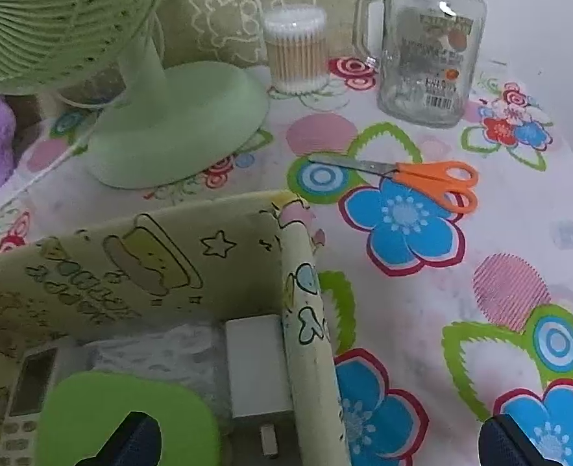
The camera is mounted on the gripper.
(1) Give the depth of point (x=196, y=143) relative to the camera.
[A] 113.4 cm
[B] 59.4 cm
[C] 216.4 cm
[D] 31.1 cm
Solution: D
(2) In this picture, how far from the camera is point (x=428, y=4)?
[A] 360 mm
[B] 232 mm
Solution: B
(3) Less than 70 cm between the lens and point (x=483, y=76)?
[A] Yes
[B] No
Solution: A
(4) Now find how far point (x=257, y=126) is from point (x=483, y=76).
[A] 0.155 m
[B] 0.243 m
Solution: B
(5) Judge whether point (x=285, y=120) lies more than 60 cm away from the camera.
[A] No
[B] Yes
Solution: A
